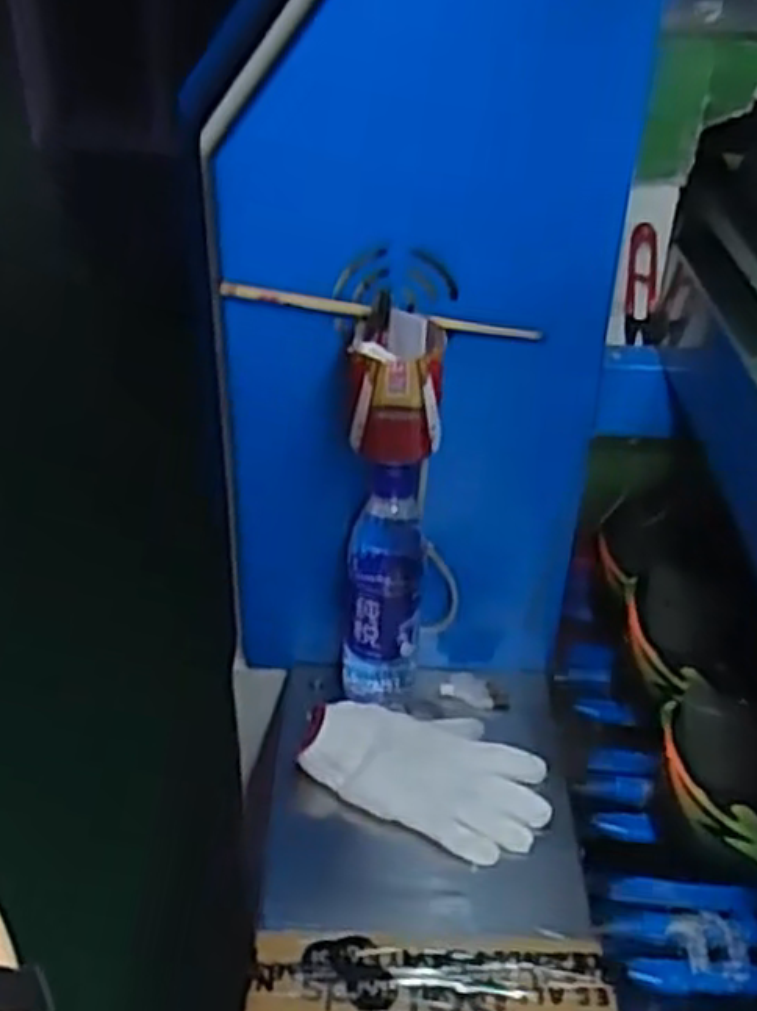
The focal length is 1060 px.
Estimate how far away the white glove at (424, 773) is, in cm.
83.8
